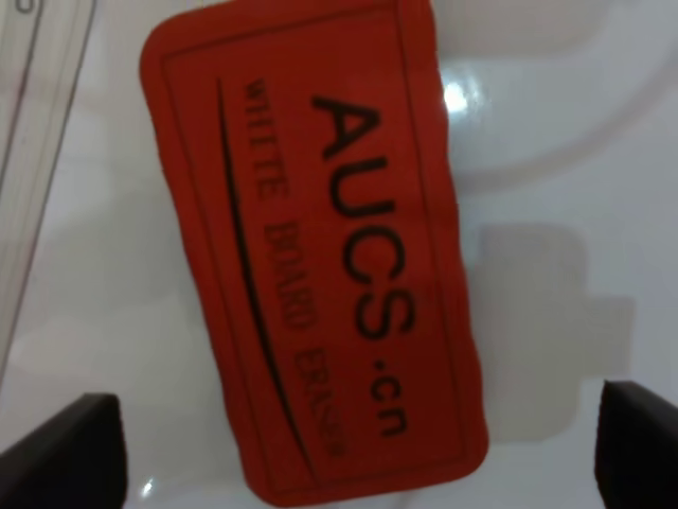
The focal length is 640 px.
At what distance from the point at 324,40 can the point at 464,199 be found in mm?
52

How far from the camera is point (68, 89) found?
14.4cm

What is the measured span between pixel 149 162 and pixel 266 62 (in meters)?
0.045

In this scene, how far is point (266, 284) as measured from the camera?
13.0 centimetres

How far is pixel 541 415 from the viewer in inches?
6.71

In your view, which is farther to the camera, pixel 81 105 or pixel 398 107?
pixel 81 105

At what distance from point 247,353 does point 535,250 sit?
0.072 m

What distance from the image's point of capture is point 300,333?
0.435 ft

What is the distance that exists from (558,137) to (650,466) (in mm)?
74

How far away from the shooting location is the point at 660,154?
0.478ft

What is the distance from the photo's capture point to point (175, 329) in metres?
0.163

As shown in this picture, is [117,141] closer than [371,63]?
No

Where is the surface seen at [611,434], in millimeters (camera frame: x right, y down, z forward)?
(46, 31, 112)

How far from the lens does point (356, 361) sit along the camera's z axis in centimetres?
13.4

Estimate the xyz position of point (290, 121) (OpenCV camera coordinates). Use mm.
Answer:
(-9, -25, 121)

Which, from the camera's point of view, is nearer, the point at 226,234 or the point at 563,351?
the point at 226,234

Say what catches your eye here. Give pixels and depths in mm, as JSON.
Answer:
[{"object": "eraser", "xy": [317, 244], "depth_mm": 127}]

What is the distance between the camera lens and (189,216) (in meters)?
0.126
